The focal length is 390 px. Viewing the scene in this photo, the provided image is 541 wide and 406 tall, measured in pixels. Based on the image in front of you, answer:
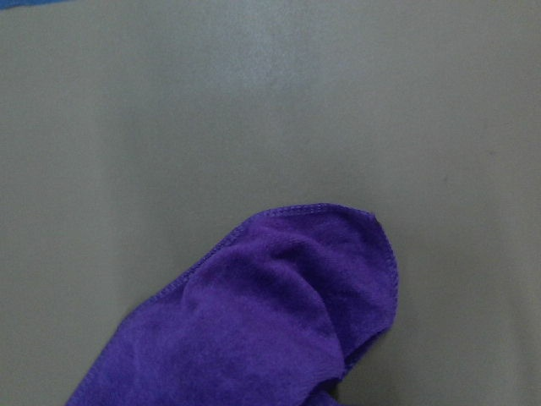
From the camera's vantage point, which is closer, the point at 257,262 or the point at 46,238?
the point at 257,262

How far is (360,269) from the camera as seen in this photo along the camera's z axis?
225 millimetres

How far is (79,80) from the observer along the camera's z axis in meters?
0.248

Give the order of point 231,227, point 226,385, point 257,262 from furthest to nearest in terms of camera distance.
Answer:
1. point 231,227
2. point 257,262
3. point 226,385

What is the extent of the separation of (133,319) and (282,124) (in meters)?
0.144

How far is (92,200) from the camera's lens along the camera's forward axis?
241 millimetres

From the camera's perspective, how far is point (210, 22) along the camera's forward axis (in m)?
0.249

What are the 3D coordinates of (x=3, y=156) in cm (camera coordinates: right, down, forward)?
(-16.8, -2.9, 24.5)

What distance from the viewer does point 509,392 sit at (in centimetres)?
22.7

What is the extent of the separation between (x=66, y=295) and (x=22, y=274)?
0.031m

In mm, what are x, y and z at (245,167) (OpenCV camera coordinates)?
(-16, -21, 241)

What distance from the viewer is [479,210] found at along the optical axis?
0.236m

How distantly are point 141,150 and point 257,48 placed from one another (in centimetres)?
9.7

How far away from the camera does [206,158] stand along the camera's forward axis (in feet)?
0.793

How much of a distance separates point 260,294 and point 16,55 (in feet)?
0.714

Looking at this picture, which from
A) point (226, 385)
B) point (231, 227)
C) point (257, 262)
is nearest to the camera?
point (226, 385)

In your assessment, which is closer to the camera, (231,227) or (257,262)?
(257,262)

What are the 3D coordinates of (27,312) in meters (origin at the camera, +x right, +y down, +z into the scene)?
(-0.148, 0.067, 0.236)

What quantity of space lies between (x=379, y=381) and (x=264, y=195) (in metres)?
0.129

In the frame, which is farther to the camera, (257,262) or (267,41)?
(267,41)

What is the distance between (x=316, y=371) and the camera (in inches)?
7.52

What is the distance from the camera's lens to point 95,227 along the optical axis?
0.239m

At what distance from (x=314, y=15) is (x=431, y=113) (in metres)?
0.096
